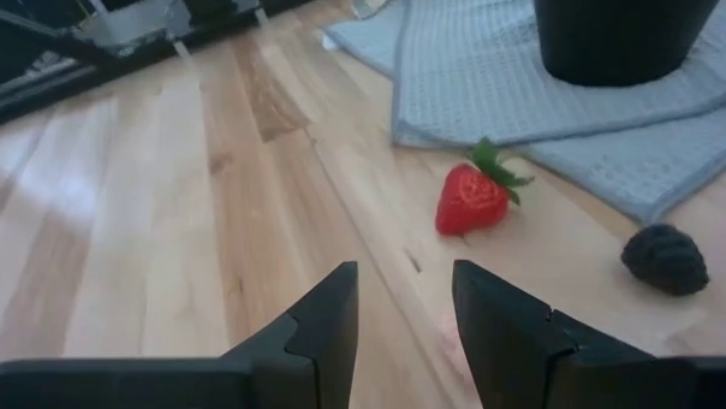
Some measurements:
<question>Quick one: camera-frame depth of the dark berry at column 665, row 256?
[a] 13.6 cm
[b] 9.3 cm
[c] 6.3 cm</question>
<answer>a</answer>
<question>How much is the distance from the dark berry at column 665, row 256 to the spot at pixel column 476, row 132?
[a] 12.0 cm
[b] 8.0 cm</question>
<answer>a</answer>
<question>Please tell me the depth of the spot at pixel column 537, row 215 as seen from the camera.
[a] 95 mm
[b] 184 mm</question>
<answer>b</answer>
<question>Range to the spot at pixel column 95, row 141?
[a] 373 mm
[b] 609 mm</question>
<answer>a</answer>
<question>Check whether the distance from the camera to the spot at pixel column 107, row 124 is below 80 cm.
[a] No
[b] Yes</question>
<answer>b</answer>
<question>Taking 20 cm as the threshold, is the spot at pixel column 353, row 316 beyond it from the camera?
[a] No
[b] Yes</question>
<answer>a</answer>
